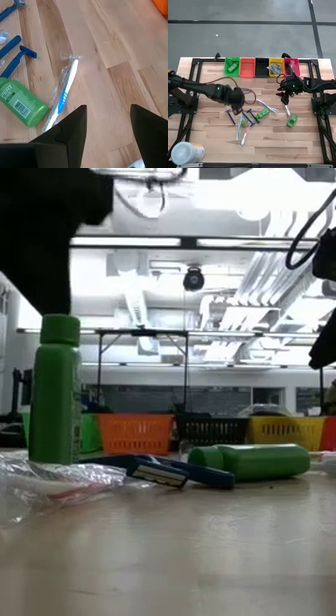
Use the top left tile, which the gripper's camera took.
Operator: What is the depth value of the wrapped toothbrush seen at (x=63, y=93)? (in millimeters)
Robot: 234mm.
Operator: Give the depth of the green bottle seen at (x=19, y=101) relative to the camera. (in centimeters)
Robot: 22.7cm.
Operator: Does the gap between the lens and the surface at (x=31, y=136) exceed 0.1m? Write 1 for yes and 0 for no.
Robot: 1
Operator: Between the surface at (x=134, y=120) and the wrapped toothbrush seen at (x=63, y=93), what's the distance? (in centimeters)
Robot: 15.4cm.
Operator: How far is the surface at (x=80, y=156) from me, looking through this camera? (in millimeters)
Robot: 83mm.
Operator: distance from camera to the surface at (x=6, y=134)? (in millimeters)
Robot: 237mm.
